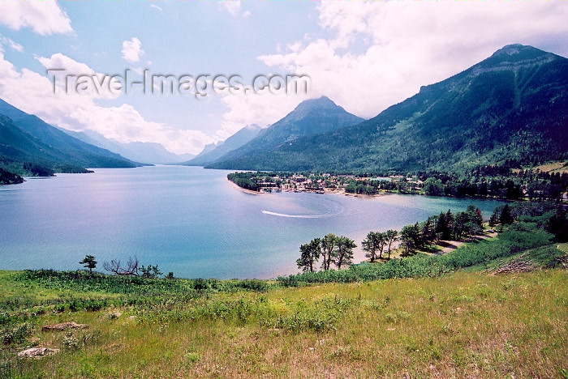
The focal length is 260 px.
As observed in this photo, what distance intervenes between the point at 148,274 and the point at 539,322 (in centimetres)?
5628

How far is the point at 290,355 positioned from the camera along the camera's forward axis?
34.4 feet

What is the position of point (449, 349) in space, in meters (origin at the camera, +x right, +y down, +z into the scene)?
(6.01, 5.80, 9.55)

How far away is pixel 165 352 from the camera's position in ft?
37.5

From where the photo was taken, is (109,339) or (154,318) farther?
(154,318)

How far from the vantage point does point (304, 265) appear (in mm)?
58844

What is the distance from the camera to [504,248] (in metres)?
61.1

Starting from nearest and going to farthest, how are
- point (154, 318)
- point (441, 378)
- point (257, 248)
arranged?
point (441, 378) < point (154, 318) < point (257, 248)

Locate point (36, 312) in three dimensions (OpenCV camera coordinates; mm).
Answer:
(-20758, 10362, 22078)

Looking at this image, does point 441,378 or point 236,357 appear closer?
point 441,378

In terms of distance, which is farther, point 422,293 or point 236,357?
point 422,293

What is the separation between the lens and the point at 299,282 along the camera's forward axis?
38.2m

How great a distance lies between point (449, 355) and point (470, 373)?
1053mm

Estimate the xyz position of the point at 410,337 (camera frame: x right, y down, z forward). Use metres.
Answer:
(5.23, 6.09, 10.85)

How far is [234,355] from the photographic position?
35.6 feet

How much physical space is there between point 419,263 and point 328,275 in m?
18.8

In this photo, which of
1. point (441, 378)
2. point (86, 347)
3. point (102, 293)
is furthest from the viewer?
point (102, 293)

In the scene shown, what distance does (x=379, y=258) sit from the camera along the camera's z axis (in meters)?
68.3

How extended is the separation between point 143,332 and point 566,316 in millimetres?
19751

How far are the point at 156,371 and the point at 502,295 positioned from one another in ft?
57.7

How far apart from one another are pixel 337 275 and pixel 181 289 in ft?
75.9

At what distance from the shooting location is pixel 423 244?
74.6 metres

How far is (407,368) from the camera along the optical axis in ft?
28.5
